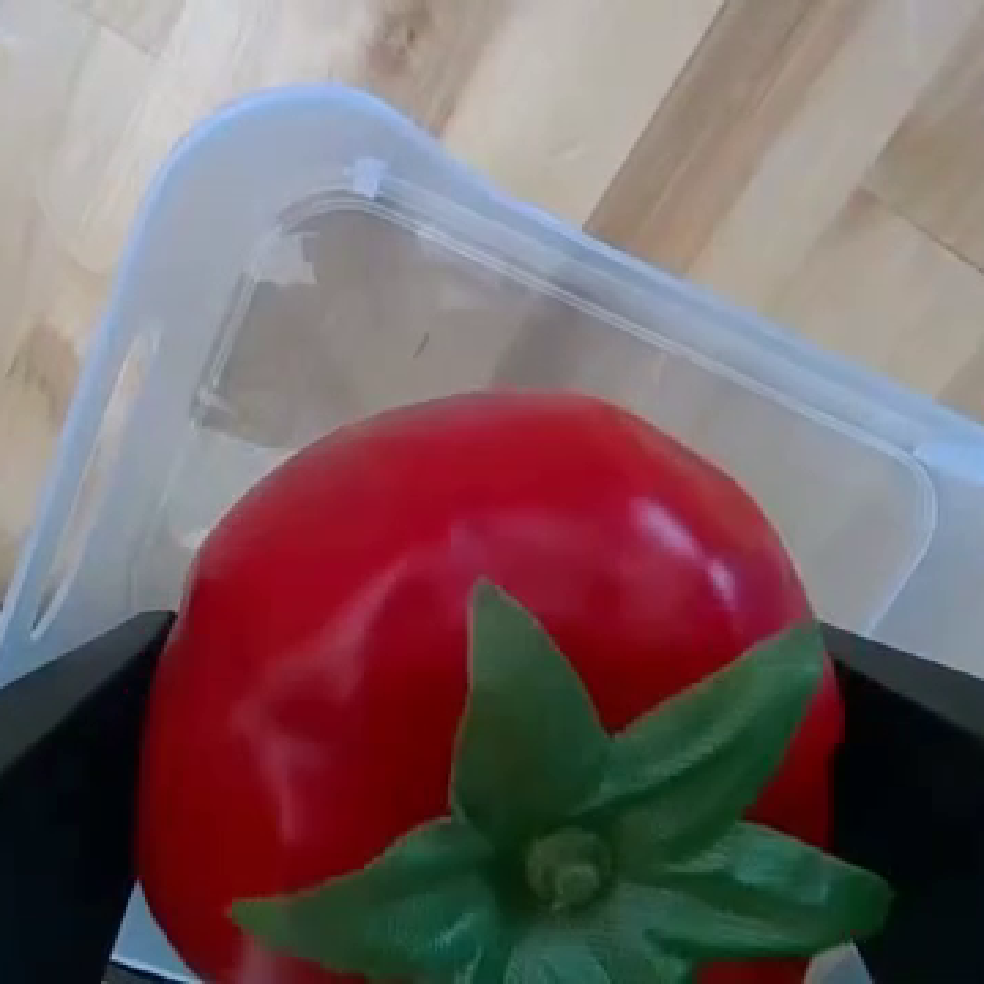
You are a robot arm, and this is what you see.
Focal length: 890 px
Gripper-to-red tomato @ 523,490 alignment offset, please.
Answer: Right by 0.3 centimetres and up by 3.0 centimetres.
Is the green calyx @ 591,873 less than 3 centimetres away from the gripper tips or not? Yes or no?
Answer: No.
